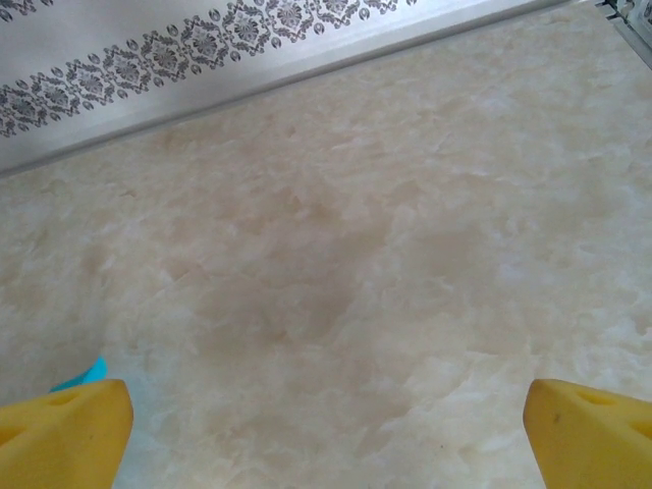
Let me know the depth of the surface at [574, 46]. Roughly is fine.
43 cm.
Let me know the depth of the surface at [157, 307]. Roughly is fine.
40 cm.
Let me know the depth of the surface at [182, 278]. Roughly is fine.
41 cm.
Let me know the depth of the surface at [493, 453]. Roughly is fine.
26 cm.
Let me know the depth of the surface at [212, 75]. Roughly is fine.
56 cm.
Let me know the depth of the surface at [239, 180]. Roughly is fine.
47 cm.
